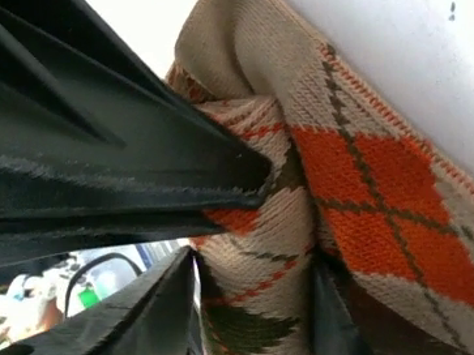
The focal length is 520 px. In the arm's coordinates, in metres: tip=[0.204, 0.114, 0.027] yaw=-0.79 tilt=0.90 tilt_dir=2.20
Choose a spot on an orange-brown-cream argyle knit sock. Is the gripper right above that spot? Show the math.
Orange-brown-cream argyle knit sock: at (439, 257)
Spot straight below the gripper: (303, 227)
Error right in the picture ~ 0.049 m
Error up in the picture ~ 0.037 m, after correcting for the viewing angle (in raw pixels, the point is below the landing spot)
Picture right, in the arm's axes = (cos(yaw), sin(yaw)) = (cos(-0.79), sin(-0.79)) = (0.704, -0.710)
Picture up, in the arm's axes = (-sin(yaw), cos(yaw)) = (0.710, 0.704)
Move = error right * picture right + error up * picture up = 0.049 * (0.704, -0.710) + 0.037 * (0.710, 0.704) = (0.061, -0.009) m
Target = tip + move = (0.204, 0.114) + (0.061, -0.009) = (0.265, 0.105) m
Distance to move = sqrt(0.061**2 + (-0.009)**2) = 0.062 m
Lined up (within 0.02 m)? 0.062 >= 0.02, so no
